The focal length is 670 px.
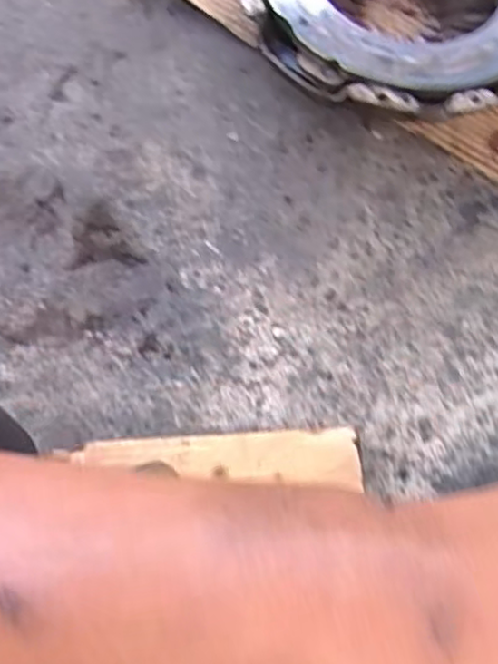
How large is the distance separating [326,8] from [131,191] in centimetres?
23.9

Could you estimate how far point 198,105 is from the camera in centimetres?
58.8

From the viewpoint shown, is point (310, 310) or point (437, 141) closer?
point (310, 310)

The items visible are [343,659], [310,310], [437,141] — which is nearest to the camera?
[343,659]

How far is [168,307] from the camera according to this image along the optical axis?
52.2 cm

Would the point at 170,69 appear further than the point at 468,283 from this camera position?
Yes

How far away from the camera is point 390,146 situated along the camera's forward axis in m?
0.575

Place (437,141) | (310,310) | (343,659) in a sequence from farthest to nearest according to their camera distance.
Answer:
(437,141), (310,310), (343,659)

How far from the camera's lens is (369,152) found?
1.881 ft

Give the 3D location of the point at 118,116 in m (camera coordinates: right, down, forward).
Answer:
(-0.114, -0.191, 0.579)

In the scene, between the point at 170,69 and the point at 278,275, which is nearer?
the point at 278,275

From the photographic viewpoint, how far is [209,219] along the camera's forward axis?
0.546m

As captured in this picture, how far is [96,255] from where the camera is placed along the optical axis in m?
0.534

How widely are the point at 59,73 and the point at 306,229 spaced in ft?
0.875

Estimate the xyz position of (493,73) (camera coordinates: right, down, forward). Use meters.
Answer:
(0.207, -0.219, 0.533)

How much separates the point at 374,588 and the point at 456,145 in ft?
1.708

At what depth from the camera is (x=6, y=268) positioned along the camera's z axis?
1.741 ft

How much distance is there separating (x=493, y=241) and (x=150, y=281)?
28.4 centimetres

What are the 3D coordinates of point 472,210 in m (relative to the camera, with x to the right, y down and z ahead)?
(0.192, -0.105, 0.557)

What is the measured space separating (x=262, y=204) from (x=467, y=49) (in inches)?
8.77

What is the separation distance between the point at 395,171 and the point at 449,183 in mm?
49

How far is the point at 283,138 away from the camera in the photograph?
57.5cm

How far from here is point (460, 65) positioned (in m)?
0.537
